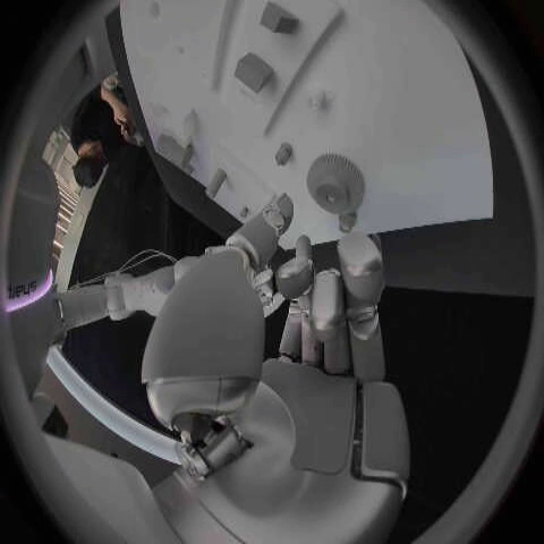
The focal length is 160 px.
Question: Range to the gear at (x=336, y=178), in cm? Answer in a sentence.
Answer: Measured from the camera, the gear at (x=336, y=178) is 12.4 centimeters away.

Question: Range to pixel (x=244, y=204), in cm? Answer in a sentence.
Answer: Measured from the camera, pixel (x=244, y=204) is 26.0 centimeters away.

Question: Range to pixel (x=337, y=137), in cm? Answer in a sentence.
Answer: Measured from the camera, pixel (x=337, y=137) is 10.4 centimeters away.

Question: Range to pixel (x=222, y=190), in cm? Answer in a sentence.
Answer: Measured from the camera, pixel (x=222, y=190) is 25.3 centimeters away.

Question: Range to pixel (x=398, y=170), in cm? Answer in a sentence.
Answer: Measured from the camera, pixel (x=398, y=170) is 9.3 centimeters away.

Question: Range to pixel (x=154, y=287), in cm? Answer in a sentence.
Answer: Measured from the camera, pixel (x=154, y=287) is 30.8 centimeters away.

